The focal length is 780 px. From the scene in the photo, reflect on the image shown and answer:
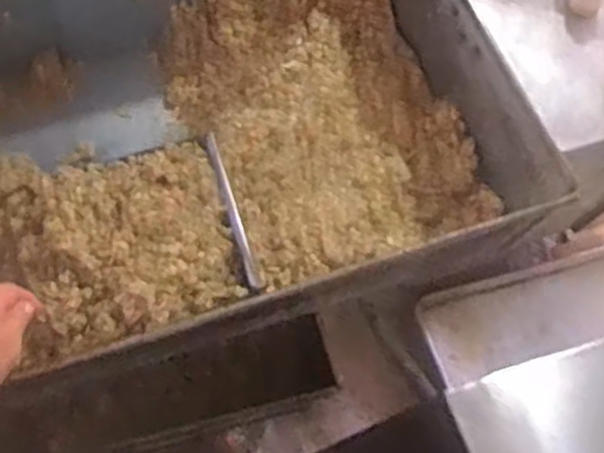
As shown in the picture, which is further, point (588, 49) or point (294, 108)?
point (588, 49)

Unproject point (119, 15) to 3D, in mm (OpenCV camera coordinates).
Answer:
(-237, -272, 970)

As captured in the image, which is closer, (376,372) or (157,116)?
(157,116)

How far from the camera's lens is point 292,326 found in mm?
1040

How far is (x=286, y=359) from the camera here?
1.046 m

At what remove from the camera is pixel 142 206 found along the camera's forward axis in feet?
2.706

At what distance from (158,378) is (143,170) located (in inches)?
11.55

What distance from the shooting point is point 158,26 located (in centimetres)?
99.1

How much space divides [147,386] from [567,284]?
3.759 ft

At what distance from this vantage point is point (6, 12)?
3.019 feet

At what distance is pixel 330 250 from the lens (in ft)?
2.974

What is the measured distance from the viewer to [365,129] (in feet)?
3.177

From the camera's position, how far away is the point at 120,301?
2.569 feet

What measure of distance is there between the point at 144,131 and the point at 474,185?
39.7cm

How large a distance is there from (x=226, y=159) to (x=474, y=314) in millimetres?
945

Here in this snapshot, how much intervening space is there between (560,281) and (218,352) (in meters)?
1.041

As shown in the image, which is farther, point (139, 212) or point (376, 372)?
point (376, 372)

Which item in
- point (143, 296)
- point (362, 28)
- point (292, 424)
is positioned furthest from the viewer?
point (292, 424)

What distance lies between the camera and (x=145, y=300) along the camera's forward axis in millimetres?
772

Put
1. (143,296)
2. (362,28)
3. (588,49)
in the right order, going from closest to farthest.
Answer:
(143,296) → (362,28) → (588,49)

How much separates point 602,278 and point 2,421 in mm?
1415

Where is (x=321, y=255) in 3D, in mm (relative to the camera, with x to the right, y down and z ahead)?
(16, 30, 905)

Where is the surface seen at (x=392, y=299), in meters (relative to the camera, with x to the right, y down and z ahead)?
(0.169, 0.139, 1.646)
